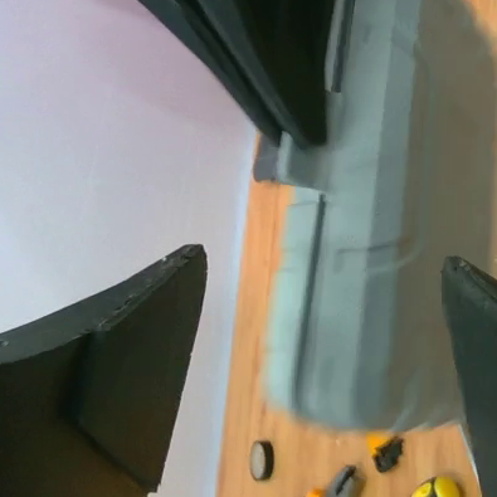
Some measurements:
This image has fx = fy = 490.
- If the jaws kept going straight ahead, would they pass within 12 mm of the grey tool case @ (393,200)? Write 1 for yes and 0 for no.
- 0
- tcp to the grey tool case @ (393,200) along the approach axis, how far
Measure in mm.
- approximately 25 mm
